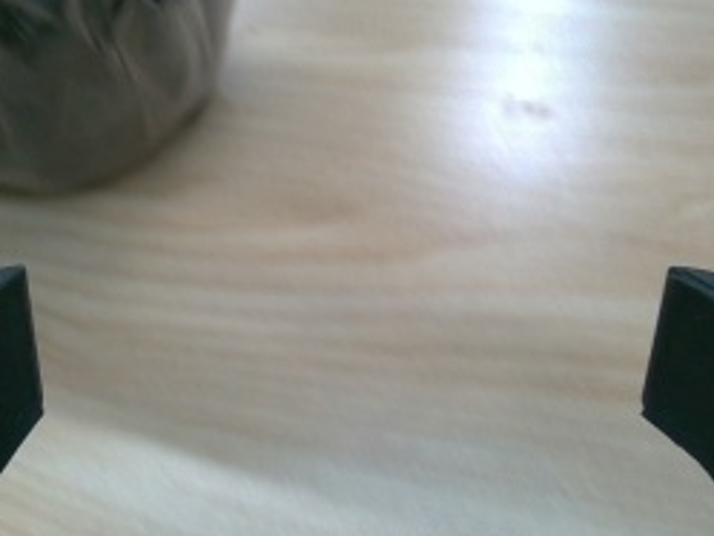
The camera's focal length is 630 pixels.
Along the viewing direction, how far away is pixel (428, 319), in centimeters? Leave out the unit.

17.2

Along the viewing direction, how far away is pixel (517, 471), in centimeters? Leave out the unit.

14.6

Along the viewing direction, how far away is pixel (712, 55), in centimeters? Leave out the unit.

25.8

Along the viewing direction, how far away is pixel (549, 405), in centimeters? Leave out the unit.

15.7

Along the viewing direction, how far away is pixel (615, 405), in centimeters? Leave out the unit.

15.8

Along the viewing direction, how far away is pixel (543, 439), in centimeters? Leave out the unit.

15.1

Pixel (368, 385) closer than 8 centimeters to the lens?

no

